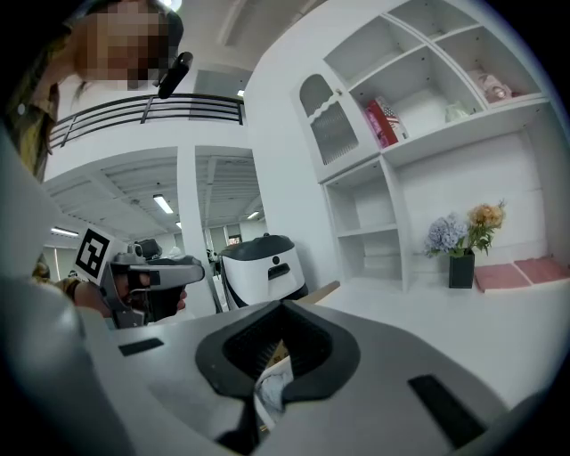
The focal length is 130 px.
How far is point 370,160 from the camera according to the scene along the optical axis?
400 mm

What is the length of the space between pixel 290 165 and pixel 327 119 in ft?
2.14

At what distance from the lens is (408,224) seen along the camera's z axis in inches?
17.83

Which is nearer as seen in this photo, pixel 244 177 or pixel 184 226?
pixel 184 226

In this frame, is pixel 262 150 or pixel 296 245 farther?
pixel 262 150

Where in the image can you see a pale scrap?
(272,392)

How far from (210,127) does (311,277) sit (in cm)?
218.5

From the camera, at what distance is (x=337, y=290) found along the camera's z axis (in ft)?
1.83

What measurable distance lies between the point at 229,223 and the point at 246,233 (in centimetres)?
79.6

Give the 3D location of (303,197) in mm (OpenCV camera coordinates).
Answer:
(146, -282, 1061)

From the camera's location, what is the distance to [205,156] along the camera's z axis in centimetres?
159.1

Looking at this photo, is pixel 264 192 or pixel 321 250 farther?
pixel 264 192

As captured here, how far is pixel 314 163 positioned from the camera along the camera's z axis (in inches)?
23.19

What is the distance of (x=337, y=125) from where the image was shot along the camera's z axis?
1.480ft

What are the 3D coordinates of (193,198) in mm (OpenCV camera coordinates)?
(-974, -362, 1247)

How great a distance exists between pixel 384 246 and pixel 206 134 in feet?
7.08

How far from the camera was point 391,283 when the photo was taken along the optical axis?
454mm

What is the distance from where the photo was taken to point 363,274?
62.0cm
